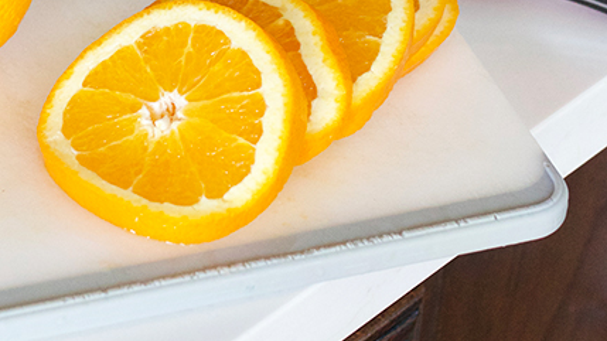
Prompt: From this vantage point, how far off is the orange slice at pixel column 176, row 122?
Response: The camera sees the orange slice at pixel column 176, row 122 at a depth of 0.528 meters.

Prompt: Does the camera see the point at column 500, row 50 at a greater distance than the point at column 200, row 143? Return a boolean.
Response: True

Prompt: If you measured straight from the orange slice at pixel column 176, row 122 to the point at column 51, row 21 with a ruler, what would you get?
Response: The real-world distance between the orange slice at pixel column 176, row 122 and the point at column 51, row 21 is approximately 0.084 meters.

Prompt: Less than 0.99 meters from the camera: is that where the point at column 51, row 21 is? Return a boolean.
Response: True

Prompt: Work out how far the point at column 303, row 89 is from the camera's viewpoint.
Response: The depth at the point at column 303, row 89 is 0.536 meters.

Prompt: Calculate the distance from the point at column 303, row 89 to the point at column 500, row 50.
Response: The actual distance between the point at column 303, row 89 and the point at column 500, row 50 is close to 0.093 meters.

